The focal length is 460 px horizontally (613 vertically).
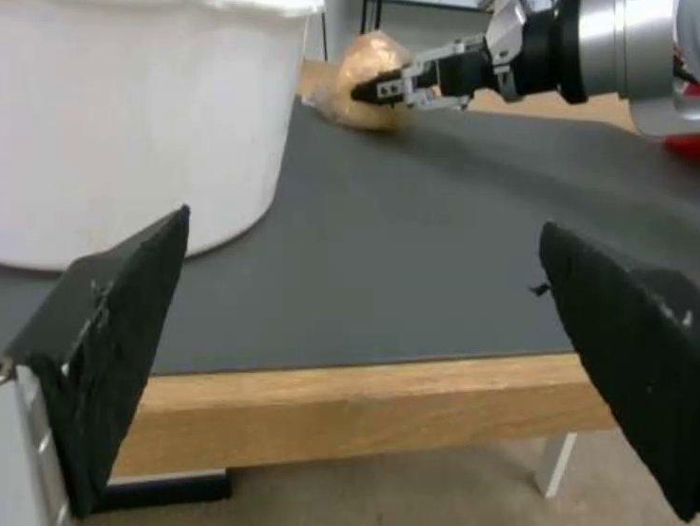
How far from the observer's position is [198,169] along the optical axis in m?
0.214

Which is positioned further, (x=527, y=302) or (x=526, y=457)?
(x=526, y=457)

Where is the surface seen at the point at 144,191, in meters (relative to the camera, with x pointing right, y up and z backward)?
(-0.094, 0.025, -0.204)

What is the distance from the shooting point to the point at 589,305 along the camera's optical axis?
0.367 feet

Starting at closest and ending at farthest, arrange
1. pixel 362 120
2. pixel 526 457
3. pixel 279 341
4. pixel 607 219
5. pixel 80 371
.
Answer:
pixel 80 371 → pixel 279 341 → pixel 607 219 → pixel 362 120 → pixel 526 457

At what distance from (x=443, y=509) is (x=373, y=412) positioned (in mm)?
1084

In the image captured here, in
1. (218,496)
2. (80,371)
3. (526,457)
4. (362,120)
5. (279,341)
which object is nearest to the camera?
(80,371)

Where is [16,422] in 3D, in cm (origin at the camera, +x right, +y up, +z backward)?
(-5.0, -1.8, -6.6)

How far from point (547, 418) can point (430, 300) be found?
0.241ft

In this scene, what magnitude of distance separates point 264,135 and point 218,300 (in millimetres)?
68

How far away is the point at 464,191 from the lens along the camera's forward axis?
381mm

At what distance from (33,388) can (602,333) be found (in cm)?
11.5

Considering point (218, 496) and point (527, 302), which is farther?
point (218, 496)

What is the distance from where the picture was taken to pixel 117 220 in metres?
0.207

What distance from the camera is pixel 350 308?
0.238m

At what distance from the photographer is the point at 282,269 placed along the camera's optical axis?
0.833ft

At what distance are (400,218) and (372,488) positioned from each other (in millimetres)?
977

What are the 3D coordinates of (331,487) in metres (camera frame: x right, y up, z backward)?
(-0.049, -0.425, -1.175)

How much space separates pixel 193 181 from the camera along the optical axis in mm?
215

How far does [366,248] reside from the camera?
28.6 centimetres

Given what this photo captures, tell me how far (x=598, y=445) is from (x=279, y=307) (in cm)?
150.1

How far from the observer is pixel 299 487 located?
1160 millimetres

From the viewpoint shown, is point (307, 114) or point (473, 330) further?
point (307, 114)
